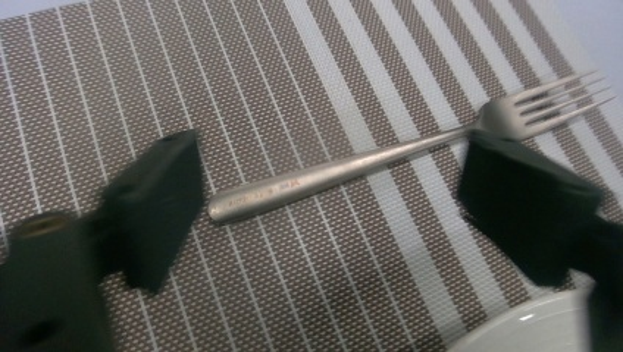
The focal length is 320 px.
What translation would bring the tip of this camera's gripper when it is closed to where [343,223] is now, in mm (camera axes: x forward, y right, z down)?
(27, 8, 25)

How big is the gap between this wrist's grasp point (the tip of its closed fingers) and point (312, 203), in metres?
0.032

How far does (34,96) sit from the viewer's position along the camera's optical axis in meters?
0.131

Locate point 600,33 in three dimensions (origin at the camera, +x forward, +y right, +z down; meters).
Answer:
(0.183, 0.167, -0.083)

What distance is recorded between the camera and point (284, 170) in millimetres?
138

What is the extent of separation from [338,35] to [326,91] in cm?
3.3

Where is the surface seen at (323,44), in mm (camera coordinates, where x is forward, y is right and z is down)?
(157, 6, -65)

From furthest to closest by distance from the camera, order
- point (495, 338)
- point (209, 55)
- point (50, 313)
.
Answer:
point (209, 55) > point (495, 338) > point (50, 313)

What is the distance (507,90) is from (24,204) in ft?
0.730

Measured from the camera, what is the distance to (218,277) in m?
0.123

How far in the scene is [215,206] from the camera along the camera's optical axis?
5.06 inches

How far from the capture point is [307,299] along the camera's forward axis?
125 mm

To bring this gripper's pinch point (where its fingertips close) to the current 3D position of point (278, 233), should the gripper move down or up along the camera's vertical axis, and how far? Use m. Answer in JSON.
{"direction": "down", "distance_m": 0.028}

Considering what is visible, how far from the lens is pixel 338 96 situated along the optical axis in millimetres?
151

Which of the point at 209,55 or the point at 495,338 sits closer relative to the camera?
the point at 495,338

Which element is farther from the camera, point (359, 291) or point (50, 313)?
point (359, 291)

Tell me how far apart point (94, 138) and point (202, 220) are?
0.185ft

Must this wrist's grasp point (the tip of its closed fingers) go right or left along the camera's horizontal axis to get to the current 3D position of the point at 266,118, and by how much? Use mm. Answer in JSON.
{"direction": "left", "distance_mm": 25}

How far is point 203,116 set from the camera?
5.47 inches

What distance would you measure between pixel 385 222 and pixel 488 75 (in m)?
0.099

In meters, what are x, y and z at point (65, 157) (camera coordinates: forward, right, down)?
(0.127, -0.099, -0.007)

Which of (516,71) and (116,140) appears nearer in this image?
(116,140)

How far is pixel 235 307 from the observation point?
0.396ft

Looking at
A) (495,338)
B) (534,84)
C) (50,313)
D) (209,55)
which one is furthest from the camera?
(534,84)

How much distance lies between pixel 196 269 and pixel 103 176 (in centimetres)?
5.3

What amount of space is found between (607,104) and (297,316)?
0.194 m

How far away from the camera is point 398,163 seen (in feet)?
0.476
